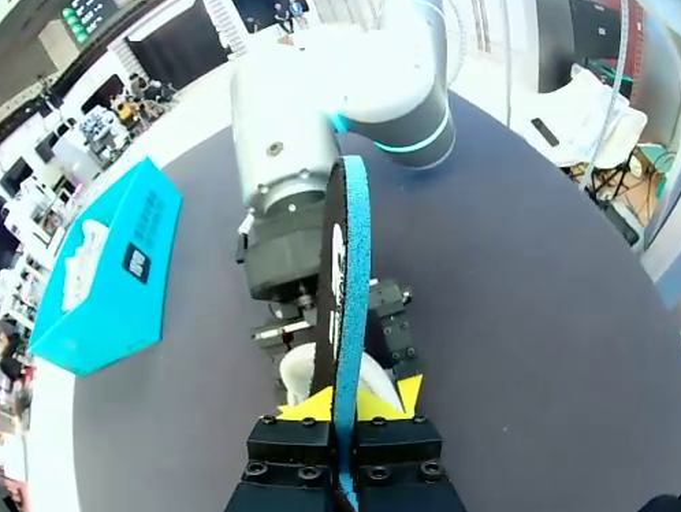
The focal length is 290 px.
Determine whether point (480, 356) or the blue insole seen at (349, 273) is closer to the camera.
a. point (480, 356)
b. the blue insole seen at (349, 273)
b. the blue insole seen at (349, 273)
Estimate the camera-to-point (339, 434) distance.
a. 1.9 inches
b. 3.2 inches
b. 3.2 inches
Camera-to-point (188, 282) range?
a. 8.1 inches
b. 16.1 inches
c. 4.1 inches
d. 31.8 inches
b. 16.1 inches
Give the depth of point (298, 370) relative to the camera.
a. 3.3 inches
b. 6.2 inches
b. 6.2 inches
